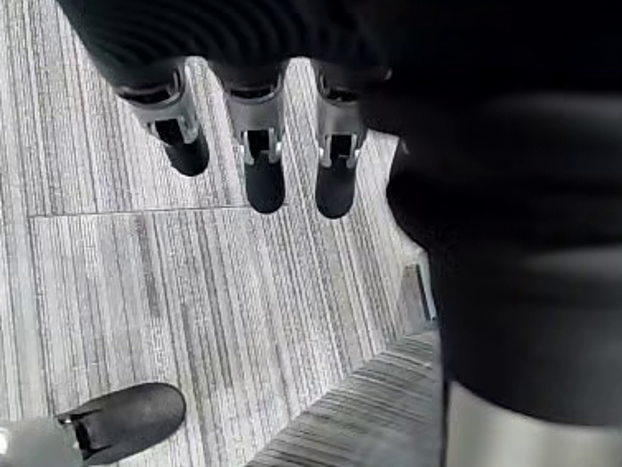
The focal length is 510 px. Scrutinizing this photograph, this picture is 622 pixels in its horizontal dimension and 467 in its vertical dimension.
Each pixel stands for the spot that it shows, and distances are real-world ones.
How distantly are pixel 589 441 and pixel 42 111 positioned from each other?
24.58 inches

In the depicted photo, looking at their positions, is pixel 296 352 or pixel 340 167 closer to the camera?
pixel 340 167

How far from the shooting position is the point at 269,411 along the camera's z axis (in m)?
0.54

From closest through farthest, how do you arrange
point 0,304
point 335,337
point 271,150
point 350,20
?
point 350,20 → point 271,150 → point 0,304 → point 335,337

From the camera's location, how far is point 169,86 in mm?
114

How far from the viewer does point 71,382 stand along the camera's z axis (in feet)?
1.64

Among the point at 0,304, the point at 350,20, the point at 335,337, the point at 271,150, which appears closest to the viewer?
the point at 350,20

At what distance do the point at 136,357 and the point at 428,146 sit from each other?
0.51m

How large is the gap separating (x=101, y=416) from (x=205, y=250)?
206mm

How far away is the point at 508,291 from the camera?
69 millimetres

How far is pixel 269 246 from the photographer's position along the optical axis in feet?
1.98

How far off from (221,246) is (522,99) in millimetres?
544

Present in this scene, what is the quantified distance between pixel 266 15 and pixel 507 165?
0.118ft

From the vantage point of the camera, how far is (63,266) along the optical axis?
0.53m

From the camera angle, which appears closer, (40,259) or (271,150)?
(271,150)

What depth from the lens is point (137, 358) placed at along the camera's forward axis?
0.52m

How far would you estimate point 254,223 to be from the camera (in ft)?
1.99

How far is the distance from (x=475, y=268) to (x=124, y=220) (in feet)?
1.78

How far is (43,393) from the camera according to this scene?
0.49 metres

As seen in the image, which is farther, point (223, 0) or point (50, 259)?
point (50, 259)

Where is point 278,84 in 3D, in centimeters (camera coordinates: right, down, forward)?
(-0.8, -3.7, 13.4)

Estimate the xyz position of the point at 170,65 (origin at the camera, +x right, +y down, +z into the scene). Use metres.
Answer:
(-0.025, -0.030, 0.095)

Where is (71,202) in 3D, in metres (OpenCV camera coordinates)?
(-0.254, -0.032, 0.555)
